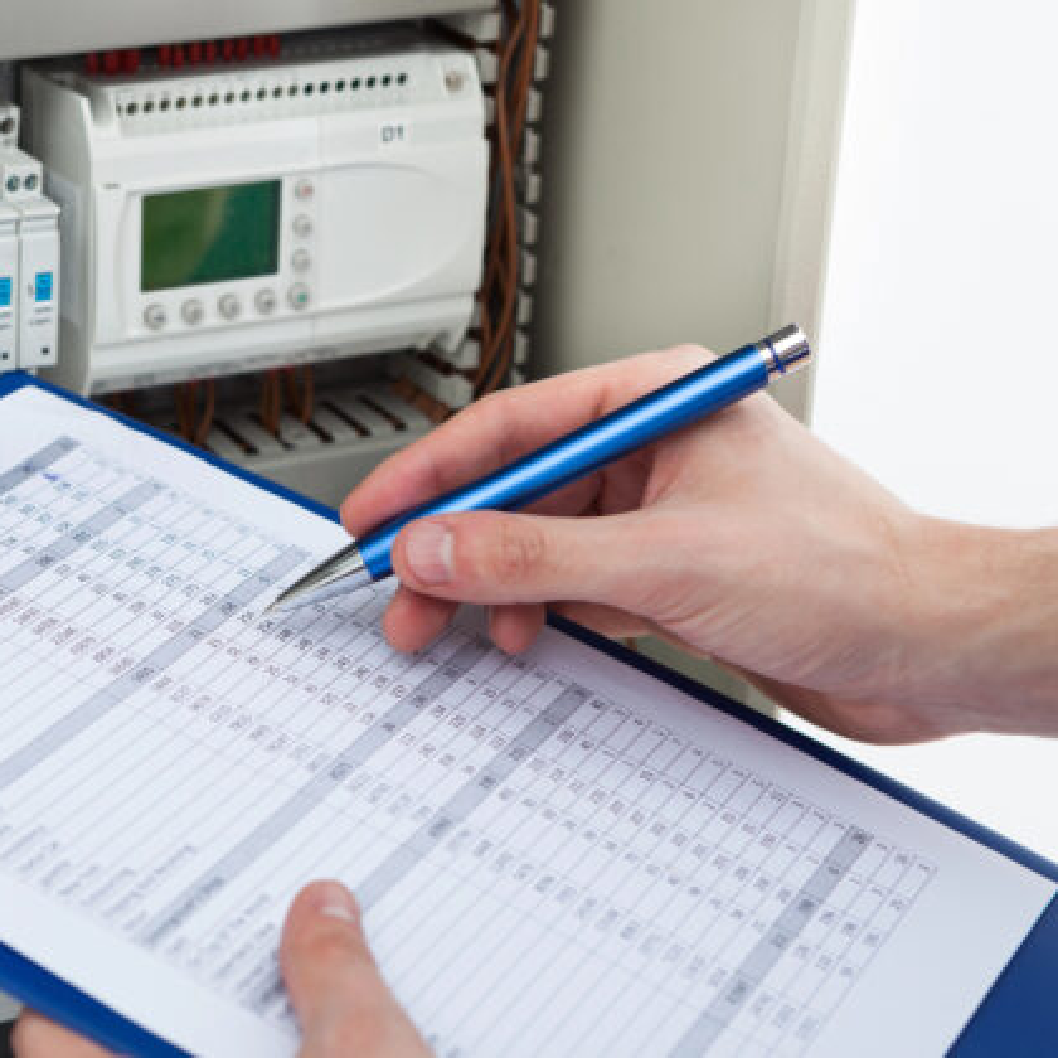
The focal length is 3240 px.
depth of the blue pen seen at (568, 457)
Approx. 75.6 centimetres.

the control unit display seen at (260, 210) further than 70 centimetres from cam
Yes.

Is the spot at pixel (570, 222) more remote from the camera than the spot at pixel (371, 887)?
Yes.

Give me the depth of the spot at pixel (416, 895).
Approx. 69.1 centimetres.

